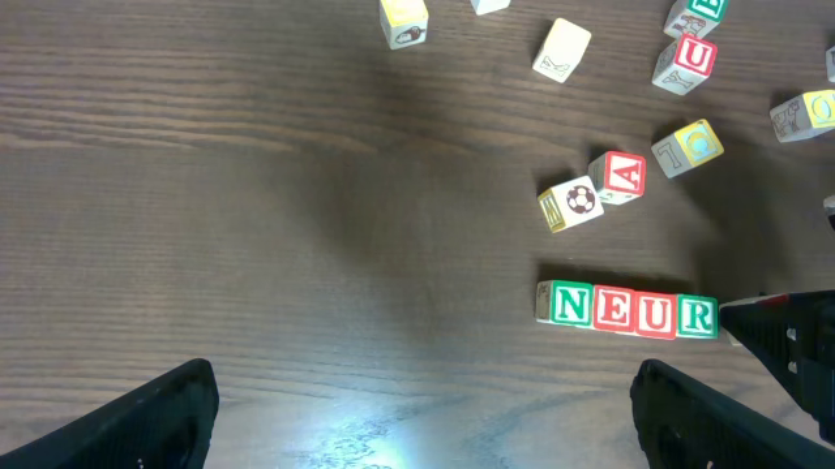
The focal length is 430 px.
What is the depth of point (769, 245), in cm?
33.6
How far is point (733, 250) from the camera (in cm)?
33.4
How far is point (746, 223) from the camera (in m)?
0.338
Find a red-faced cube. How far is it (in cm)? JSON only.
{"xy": [656, 306], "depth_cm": 29.1}
